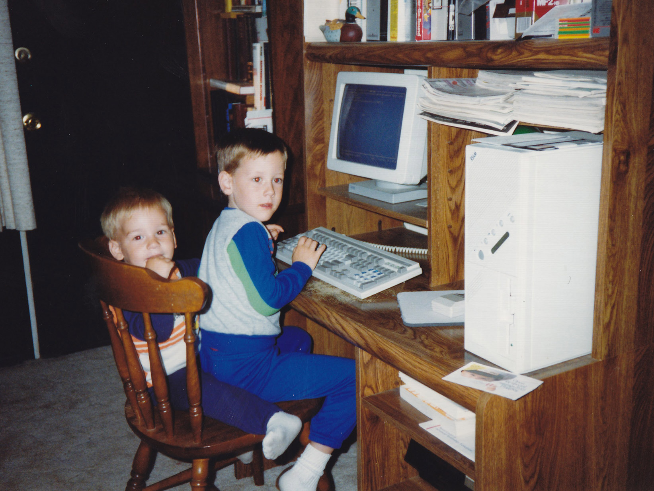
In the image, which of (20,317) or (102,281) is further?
(20,317)

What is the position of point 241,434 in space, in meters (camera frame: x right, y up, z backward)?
(-0.19, -0.43, -1.35)

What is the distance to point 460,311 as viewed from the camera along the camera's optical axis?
1.30 meters

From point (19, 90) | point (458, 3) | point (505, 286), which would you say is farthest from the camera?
point (19, 90)

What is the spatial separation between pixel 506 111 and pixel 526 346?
1.58 feet

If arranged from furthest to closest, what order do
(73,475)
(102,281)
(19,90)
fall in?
(19,90) > (73,475) > (102,281)

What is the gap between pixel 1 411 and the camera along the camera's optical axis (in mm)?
2343

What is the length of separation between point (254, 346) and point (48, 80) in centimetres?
172

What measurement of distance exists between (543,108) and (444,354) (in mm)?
509

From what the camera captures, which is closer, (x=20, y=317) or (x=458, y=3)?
(x=458, y=3)

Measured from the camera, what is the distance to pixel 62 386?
2.54m

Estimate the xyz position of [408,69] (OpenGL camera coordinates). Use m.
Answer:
(0.27, 0.58, -1.97)

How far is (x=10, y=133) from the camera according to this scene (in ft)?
7.94

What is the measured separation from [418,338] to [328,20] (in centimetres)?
115

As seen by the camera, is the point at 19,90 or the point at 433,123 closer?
the point at 433,123

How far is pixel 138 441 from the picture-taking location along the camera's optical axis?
2.14 m

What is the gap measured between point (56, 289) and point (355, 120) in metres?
1.73

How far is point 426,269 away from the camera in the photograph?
167 cm

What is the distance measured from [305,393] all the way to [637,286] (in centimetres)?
78

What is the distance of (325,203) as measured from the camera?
6.47ft

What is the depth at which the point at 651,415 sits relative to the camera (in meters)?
1.20

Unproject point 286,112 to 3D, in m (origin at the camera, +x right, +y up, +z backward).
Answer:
(-0.13, 0.44, -1.95)

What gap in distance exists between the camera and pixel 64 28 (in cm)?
249
